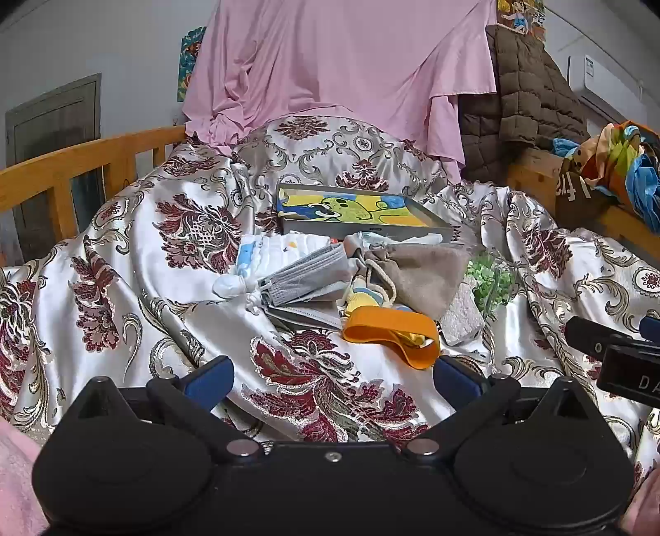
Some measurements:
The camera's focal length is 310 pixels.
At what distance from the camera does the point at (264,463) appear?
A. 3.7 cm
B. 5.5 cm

B.

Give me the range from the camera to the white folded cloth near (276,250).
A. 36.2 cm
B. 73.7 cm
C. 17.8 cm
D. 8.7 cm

A.

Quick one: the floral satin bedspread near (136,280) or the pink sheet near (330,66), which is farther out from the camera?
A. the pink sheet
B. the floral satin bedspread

A.

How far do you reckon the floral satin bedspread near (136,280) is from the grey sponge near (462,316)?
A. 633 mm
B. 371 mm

B.

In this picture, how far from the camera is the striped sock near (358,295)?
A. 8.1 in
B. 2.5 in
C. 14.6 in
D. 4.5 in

C.

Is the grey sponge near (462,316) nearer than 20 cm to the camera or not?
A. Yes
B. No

B.

